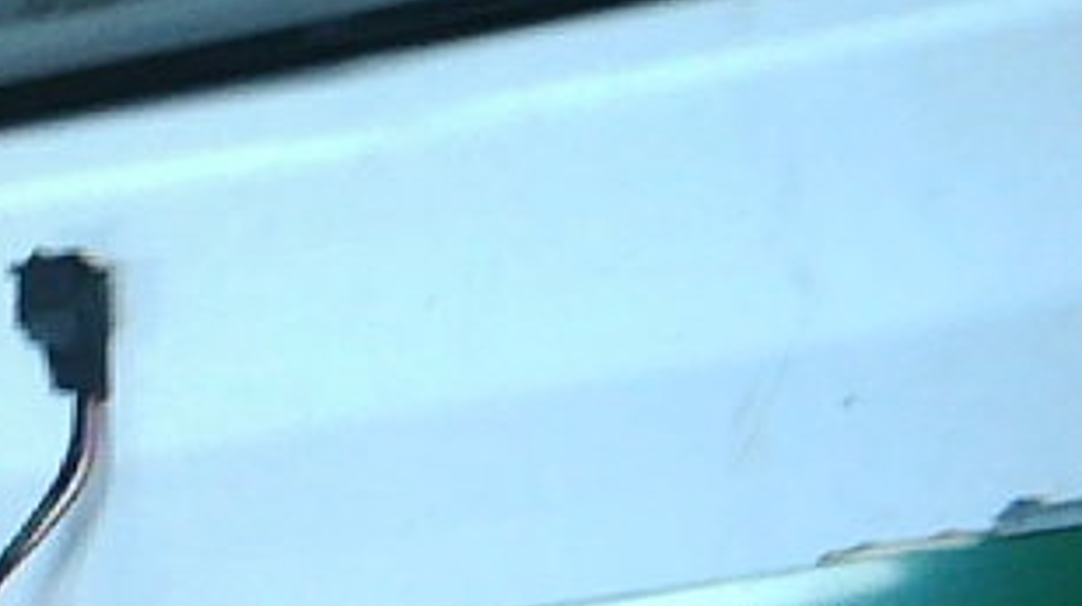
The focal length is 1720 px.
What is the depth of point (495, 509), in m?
0.41
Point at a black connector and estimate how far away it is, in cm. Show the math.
Position in the image: (64, 310)
Edges: (61, 253), (61, 390)
Apparent span = 390 − 253 = 137 px
Physical span ≈ 3.5 cm
Distance = focal length × physical span ÷ apparent span = 1720 × 3.5 ÷ 137 = 43.9 cm
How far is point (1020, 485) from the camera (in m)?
0.38
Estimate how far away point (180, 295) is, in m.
0.45
